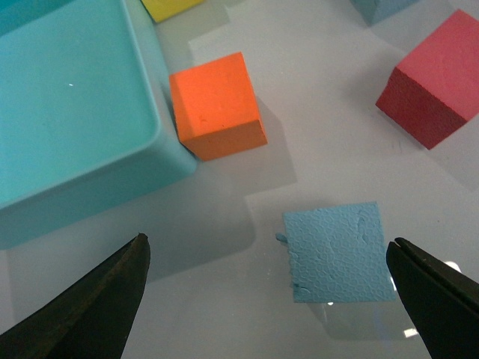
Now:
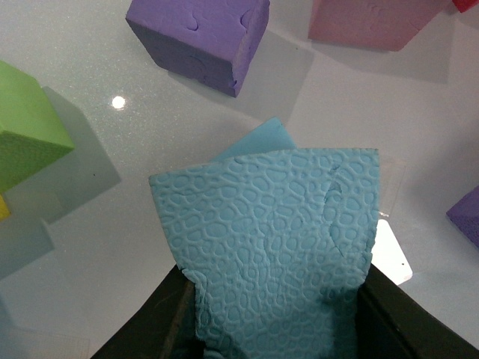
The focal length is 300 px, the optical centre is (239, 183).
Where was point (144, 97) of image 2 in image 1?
out of view
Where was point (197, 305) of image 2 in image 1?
on the gripper
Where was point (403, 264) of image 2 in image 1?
out of view
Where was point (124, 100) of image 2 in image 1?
out of view
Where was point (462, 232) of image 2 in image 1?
out of view
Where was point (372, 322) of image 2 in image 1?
on the gripper
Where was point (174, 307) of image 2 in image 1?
on the gripper
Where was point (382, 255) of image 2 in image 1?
out of view
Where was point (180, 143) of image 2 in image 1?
out of view
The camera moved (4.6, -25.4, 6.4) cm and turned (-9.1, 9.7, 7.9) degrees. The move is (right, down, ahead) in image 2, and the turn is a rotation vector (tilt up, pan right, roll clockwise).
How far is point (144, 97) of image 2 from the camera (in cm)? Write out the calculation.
In image 1: out of view, so can't triangulate
Depth ≈ 21.0 cm
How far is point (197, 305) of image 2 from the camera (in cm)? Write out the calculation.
In image 1: it moves with the camera, so can't triangulate
Depth ≈ 7.7 cm
